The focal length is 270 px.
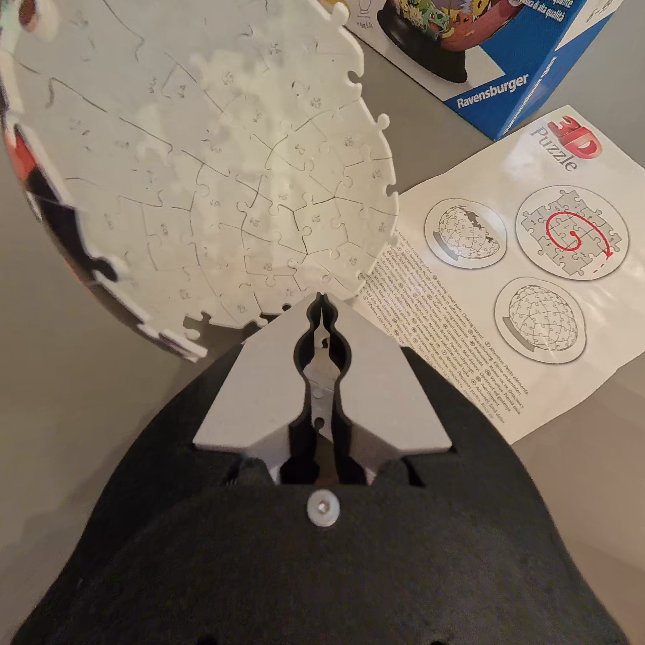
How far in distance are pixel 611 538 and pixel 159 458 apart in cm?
19.3

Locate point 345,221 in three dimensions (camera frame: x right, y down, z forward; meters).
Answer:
(0.012, -0.051, 0.138)

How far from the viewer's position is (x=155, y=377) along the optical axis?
15.2cm

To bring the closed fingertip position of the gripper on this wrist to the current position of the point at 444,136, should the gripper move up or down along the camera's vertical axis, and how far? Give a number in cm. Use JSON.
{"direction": "up", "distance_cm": 11.3}

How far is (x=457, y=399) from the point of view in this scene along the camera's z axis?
7.6 centimetres

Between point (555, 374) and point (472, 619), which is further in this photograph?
point (555, 374)

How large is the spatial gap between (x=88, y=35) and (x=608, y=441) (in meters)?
0.253

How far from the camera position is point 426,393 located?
78 mm

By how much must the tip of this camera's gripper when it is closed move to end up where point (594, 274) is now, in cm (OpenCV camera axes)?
(15.7, -1.3, 0.4)

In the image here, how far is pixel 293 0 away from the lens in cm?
9.0

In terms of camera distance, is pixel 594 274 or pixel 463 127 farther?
pixel 463 127

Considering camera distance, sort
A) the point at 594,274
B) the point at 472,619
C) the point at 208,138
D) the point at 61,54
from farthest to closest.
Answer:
the point at 594,274, the point at 208,138, the point at 61,54, the point at 472,619

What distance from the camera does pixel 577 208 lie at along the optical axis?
0.167 m

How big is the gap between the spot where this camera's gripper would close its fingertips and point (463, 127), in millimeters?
158

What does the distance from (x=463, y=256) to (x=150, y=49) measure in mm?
165

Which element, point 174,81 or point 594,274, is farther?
point 594,274

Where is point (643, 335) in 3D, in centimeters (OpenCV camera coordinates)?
(17.3, 0.7, 14.6)

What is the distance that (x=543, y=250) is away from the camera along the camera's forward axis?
6.37 inches

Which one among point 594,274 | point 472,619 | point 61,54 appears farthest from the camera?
point 594,274

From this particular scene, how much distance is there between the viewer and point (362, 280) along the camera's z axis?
14.6 cm

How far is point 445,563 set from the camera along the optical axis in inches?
1.70

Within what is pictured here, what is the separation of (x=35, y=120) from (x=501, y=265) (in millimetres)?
200

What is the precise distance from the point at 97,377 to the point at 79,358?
17 mm

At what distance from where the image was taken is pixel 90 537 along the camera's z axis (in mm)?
49

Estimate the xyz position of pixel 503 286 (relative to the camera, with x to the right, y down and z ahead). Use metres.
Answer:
(0.105, -0.021, 0.156)

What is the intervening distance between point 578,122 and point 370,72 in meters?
0.149

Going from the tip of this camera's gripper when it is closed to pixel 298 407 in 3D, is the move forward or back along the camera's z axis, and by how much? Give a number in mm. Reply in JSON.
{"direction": "back", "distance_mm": 80}
